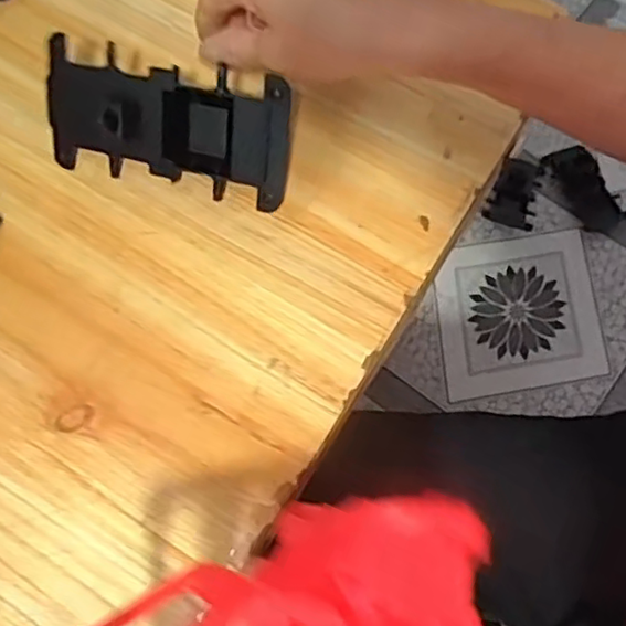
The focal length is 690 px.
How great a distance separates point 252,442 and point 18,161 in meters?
0.232

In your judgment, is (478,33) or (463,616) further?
(478,33)

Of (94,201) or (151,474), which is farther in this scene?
(94,201)

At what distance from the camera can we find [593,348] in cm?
92.0

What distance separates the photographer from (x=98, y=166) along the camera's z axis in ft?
1.433

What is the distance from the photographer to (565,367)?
2.992 ft

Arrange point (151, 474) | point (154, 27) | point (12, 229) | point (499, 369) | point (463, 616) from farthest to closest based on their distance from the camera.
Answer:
point (499, 369) → point (154, 27) → point (12, 229) → point (151, 474) → point (463, 616)

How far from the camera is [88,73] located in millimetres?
412

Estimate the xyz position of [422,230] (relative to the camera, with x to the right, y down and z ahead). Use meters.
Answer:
(0.065, -0.049, 0.408)

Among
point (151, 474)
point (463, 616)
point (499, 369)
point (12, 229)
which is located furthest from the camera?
point (499, 369)

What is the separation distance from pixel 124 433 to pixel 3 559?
0.279ft

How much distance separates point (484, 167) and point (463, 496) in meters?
0.213

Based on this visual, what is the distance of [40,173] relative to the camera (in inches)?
17.35

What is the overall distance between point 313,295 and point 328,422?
0.074m

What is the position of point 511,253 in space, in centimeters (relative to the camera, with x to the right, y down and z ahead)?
(28.7, -8.6, 98.6)

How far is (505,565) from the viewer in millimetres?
436

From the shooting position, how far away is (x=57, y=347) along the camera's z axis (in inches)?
15.69

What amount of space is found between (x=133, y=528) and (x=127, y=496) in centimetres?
1.7

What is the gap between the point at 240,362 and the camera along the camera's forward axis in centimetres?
38.6

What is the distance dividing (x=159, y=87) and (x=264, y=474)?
0.220 meters

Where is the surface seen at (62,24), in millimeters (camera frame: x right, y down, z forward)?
(-163, -188, 477)

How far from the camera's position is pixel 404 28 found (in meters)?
0.336

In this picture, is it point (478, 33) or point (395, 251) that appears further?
point (395, 251)
